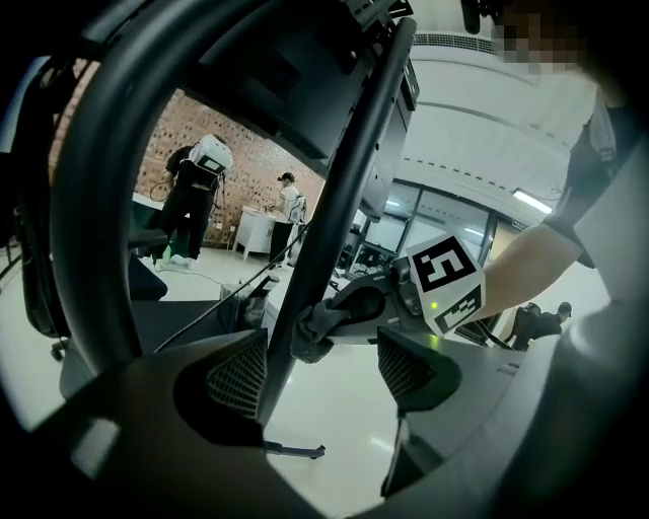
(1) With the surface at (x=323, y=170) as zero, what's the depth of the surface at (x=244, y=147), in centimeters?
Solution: That's about 180.7 centimetres.
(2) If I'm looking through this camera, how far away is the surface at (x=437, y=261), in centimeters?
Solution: Estimated at 13.1 centimetres.
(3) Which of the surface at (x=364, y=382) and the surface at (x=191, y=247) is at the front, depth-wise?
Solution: Should be the surface at (x=364, y=382).
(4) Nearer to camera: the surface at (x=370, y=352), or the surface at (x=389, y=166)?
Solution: the surface at (x=389, y=166)
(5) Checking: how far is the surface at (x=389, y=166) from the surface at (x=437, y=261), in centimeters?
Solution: Best guess: 50.5 centimetres.
